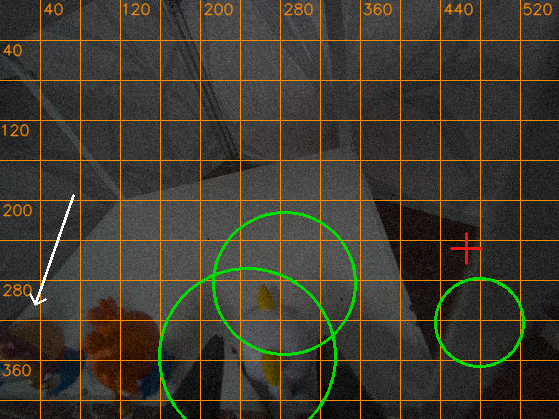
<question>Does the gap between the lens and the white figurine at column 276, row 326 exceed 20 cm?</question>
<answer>no</answer>
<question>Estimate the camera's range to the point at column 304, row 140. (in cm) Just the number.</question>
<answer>51.7</answer>
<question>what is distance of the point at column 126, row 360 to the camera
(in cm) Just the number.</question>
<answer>9.2</answer>
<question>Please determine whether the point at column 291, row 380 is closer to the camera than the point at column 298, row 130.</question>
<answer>yes</answer>
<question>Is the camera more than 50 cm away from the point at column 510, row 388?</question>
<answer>no</answer>
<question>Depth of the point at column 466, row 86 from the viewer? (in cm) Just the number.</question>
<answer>28.8</answer>
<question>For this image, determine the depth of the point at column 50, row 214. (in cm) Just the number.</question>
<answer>50.4</answer>
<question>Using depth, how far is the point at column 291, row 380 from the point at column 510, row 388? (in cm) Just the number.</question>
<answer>24.8</answer>
